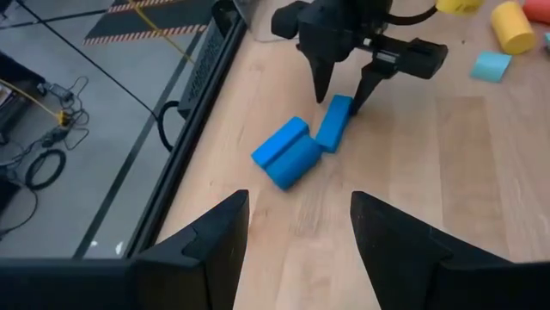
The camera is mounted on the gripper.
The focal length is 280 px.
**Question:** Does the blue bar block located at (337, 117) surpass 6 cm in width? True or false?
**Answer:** False

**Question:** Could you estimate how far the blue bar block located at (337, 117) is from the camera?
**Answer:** 33 cm

